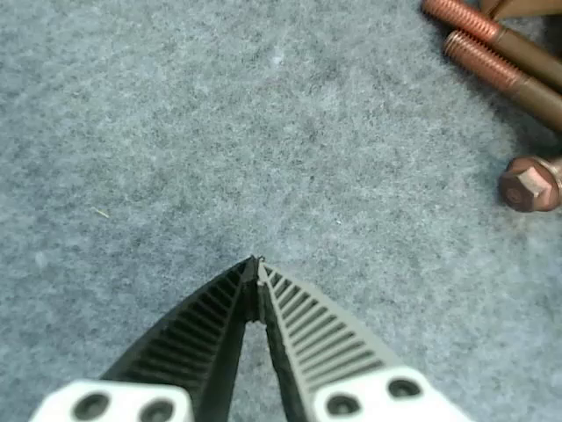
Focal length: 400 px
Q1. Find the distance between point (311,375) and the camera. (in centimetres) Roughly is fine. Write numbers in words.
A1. eight centimetres

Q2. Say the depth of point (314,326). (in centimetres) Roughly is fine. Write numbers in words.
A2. nine centimetres

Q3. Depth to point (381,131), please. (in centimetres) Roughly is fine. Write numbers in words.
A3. fourteen centimetres

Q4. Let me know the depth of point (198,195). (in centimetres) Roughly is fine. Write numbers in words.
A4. fourteen centimetres

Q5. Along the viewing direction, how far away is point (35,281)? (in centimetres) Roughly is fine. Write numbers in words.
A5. thirteen centimetres

